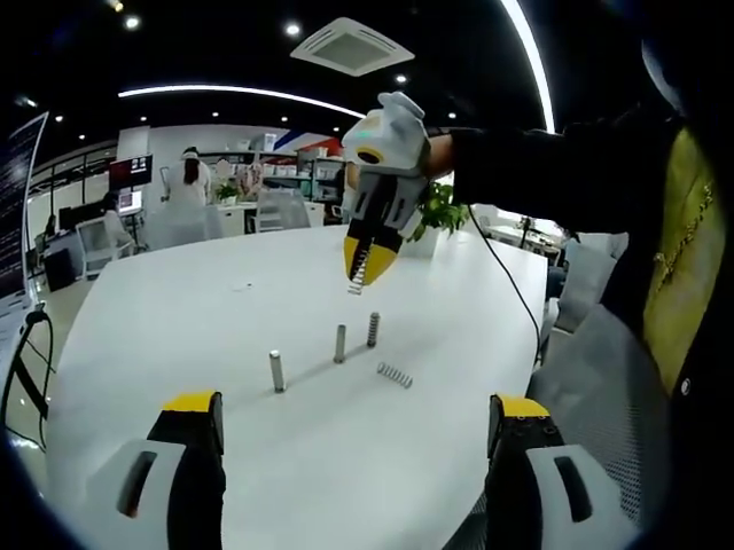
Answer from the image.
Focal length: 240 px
[request] Estimate the camera's range to the point at column 466, row 201. Roughly is fine.
[reply] About 289 mm
[request] The point at column 468, row 463 is how far from the camera? Roughly is fine.
[reply] About 184 mm
[request] depth from camera for the point at column 234, row 393
Roughly is fine.
[reply] About 247 mm
[request] Need depth of the point at column 275, row 313 from the camera. Roughly is fine.
[reply] About 438 mm
[request] Figure out whether the point at column 405, row 327 or the point at column 407, row 476 is nearer the camera.
[reply] The point at column 407, row 476
[request] How much distance separates the camera from the point at column 429, row 426? Roughly is fine.
[reply] About 235 mm
